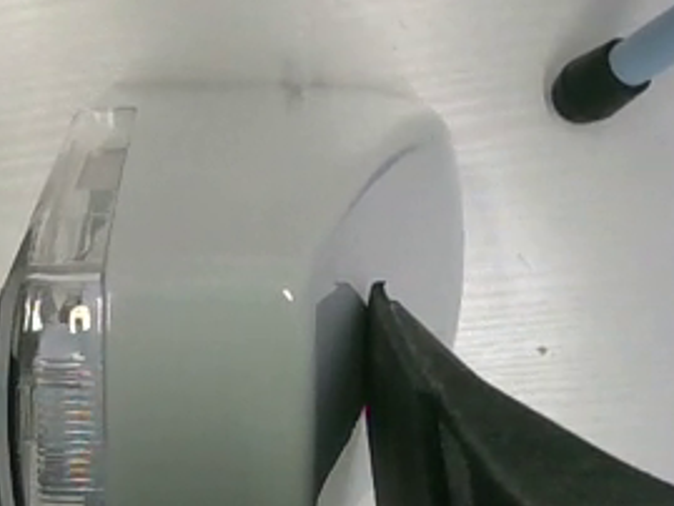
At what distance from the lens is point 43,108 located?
1.001 ft

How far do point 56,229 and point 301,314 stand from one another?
0.131ft

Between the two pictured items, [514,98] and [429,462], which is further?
[514,98]

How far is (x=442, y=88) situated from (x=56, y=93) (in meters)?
0.12

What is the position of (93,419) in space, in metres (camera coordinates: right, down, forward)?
(-0.033, 0.022, 0.130)

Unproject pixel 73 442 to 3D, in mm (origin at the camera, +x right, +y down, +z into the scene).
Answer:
(-35, 25, 131)

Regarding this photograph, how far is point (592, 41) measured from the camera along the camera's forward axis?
0.31 m

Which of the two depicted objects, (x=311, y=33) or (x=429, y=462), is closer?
(x=429, y=462)

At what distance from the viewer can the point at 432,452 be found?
103 mm

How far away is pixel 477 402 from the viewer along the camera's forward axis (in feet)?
0.35

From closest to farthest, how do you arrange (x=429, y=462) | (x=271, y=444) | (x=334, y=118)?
(x=429, y=462) < (x=271, y=444) < (x=334, y=118)

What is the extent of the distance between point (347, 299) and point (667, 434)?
0.660ft

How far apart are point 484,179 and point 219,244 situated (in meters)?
0.18

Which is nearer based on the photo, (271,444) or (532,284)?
(271,444)

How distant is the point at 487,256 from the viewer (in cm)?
31.4

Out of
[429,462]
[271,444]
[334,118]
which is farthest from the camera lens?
[334,118]

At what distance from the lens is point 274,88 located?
12.00 inches

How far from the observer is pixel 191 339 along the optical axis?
0.434ft

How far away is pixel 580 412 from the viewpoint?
12.57 inches

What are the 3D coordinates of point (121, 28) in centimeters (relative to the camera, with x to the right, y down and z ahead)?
(-6.8, -7.1, 30.3)

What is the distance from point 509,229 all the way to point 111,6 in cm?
14.3

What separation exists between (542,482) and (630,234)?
24.2cm

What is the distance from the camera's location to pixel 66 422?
0.428ft
